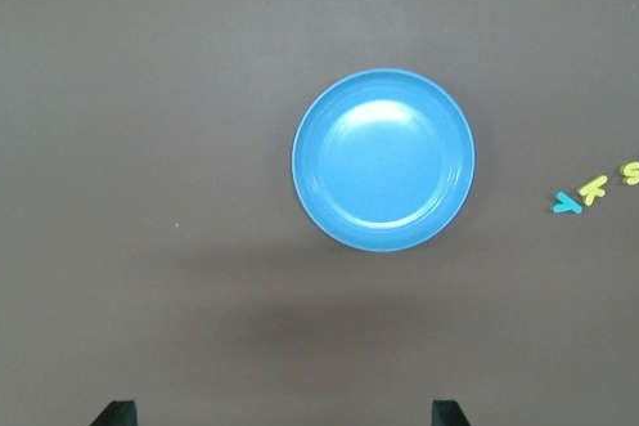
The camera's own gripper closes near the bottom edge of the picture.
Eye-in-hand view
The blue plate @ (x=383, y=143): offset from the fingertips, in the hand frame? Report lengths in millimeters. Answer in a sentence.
To land the fingertips on the blue plate, translate the gripper 83 mm right, 116 mm up and 401 mm forward.

